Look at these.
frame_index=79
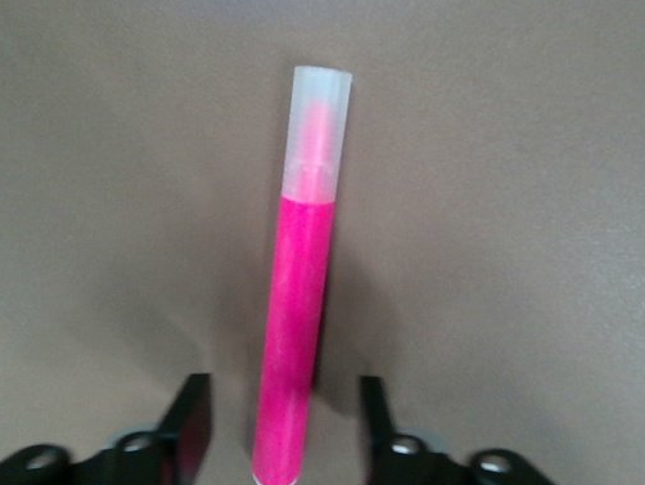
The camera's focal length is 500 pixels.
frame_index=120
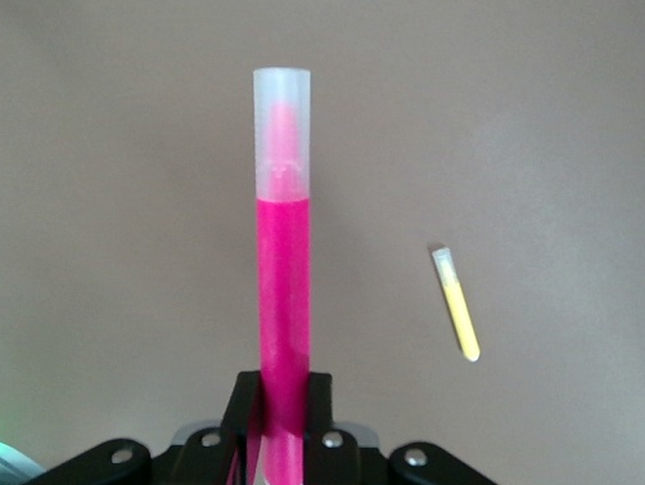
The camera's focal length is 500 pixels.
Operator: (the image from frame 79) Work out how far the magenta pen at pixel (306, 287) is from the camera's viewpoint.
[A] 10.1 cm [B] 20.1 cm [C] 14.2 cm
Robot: [C] 14.2 cm
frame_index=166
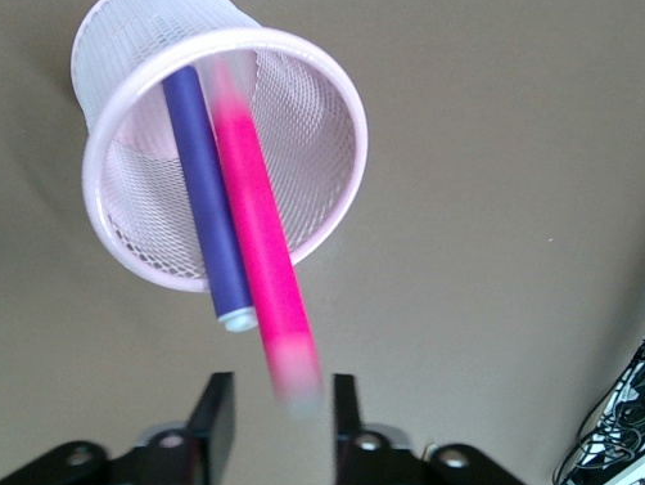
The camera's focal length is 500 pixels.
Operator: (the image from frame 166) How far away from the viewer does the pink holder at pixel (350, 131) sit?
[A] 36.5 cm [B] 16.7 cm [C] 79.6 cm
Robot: [B] 16.7 cm
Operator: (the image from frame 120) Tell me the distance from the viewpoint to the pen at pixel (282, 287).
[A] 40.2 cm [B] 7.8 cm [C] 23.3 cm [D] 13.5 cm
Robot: [D] 13.5 cm
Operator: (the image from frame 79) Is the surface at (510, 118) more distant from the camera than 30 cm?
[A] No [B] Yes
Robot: [A] No
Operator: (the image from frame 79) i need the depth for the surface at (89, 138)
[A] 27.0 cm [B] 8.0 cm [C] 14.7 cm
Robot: [C] 14.7 cm
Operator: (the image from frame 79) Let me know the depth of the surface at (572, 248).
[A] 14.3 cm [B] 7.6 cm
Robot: [A] 14.3 cm
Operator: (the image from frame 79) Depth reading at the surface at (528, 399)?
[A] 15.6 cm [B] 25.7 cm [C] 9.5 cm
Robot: [A] 15.6 cm
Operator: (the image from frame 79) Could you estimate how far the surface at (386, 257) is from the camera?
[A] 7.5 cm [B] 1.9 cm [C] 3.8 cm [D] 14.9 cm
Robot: [D] 14.9 cm
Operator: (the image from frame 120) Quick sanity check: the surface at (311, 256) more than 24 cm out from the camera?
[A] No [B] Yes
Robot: [B] Yes
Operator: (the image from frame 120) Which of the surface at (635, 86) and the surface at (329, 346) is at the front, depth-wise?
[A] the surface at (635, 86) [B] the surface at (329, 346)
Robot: [A] the surface at (635, 86)
